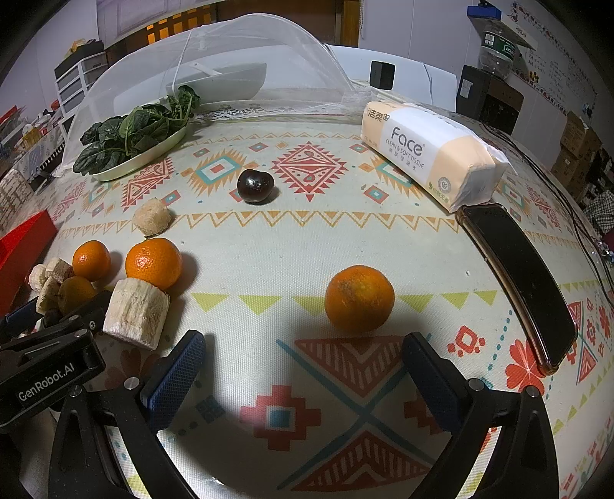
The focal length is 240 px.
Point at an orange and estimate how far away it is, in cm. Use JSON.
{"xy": [359, 300], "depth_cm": 9.8}
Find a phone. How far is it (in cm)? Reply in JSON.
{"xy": [484, 226], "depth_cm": 15.2}
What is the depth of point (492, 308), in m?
0.123
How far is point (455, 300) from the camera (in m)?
0.128
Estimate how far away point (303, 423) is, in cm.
9.1
